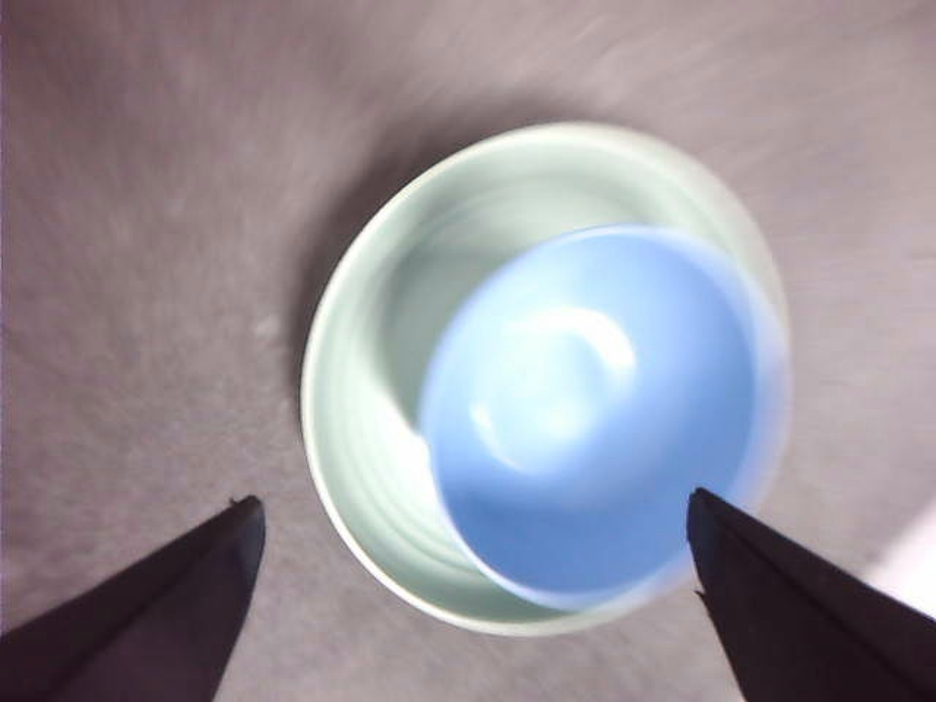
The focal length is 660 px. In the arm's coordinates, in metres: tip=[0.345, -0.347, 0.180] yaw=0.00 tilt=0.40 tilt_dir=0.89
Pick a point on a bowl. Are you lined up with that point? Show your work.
Bowl: at (587, 408)
Where the gripper would land: (388, 406)
Gap right in the image ≈ 0.088 m
Gap up in the image ≈ -0.005 m
Image right, in the arm's axes = (cos(yaw), sin(yaw)) = (cos(0.00), sin(0.00)) = (1.000, 0.000)
Image up, in the arm's axes = (-sin(yaw), cos(yaw)) = (0.000, 1.000)
Move = gap right × image right + gap up × image up = 0.088 × (1.000, 0.000) + (-0.005) × (0.000, 1.000) = (0.088, -0.005) m
Goal = tip + move = (0.345, -0.347) + (0.088, -0.005) = (0.433, -0.352) m
Distance to move = √(0.088² + (-0.005)²) = 0.088 m
Lined up (within 0.02 m)? 0.088 ≥ 0.02, so no
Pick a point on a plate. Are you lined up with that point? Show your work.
Plate: at (372, 342)
Where the gripper would land: (388, 406)
Gap right in the image ≈ -0.006 m
Gap up in the image ≈ 0.026 m
Image right, in the arm's axes = (cos(yaw), sin(yaw)) = (cos(0.00), sin(0.00)) = (1.000, 0.000)
Image up, in the arm's axes = (-sin(yaw), cos(yaw)) = (0.000, 1.000)
Move = gap right × image right + gap up × image up = -0.006 × (1.000, 0.000) + 0.026 × (0.000, 1.000) = (-0.006, 0.026) m
Goal = tip + move = (0.345, -0.347) + (-0.006, 0.026) = (0.339, -0.321) m
Distance to move = √((-0.006)² + 0.026²) = 0.027 m
Lined up (within 0.02 m)? 0.027 ≥ 0.02, so no
